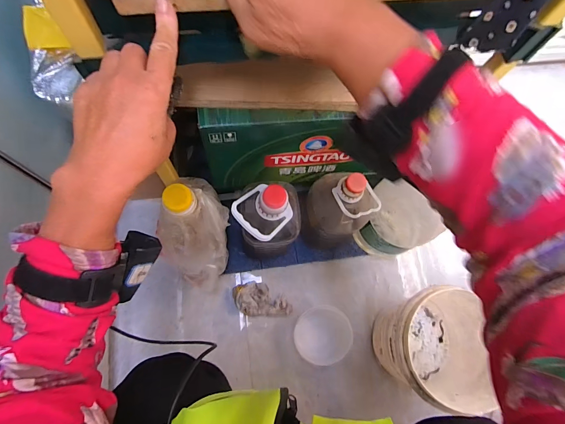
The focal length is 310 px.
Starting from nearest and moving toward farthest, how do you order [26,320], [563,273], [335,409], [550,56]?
1. [563,273]
2. [26,320]
3. [335,409]
4. [550,56]

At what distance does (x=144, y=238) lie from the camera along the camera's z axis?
0.31 meters

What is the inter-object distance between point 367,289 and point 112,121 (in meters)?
0.68

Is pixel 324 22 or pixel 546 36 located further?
pixel 546 36

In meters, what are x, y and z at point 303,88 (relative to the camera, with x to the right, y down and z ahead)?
(0.029, -0.179, 0.465)

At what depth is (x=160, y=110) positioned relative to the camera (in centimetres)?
25.0

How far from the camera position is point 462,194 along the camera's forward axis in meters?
0.21

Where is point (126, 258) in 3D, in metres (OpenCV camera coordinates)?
(-0.147, 0.045, 0.292)

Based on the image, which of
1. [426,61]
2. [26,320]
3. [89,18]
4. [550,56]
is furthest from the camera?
[550,56]

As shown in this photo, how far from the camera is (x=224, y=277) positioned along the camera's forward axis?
0.73 metres

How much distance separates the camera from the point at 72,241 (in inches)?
9.34

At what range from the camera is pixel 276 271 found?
2.511 ft

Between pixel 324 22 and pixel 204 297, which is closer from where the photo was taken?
pixel 324 22

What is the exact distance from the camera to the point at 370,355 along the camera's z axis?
28.08 inches

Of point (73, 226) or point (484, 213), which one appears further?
point (73, 226)

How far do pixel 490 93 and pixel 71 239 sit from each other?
30.5cm

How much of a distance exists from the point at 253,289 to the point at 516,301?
571mm

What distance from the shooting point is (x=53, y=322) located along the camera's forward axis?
0.23m

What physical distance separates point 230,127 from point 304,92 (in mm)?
120

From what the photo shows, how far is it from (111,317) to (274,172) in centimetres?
40.4

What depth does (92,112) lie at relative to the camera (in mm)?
239

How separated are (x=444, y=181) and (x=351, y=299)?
1.903 feet

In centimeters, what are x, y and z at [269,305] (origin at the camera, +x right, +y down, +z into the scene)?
(-3.0, 21.1, 69.7)
